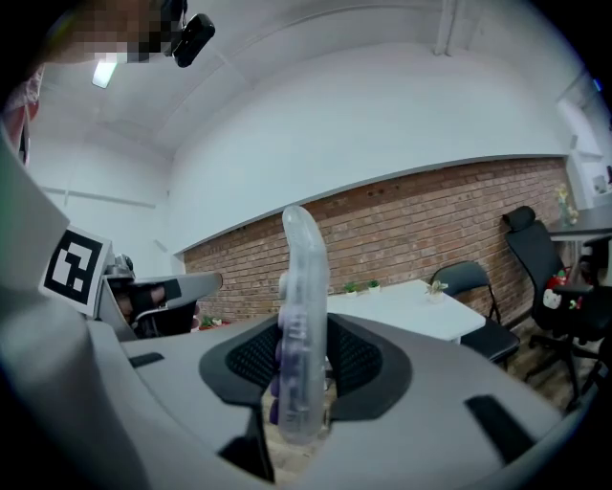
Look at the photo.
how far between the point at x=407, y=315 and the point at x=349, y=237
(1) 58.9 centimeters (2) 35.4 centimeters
(1)
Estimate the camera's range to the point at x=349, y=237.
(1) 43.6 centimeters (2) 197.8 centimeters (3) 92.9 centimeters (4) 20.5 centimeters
(3)
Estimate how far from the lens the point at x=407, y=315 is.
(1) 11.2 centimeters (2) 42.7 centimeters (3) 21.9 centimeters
(2)
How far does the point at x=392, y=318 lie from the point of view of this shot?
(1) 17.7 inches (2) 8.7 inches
(1)
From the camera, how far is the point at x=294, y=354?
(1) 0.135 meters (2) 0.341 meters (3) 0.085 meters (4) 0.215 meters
(3)
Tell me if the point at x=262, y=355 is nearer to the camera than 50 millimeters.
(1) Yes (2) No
(2)
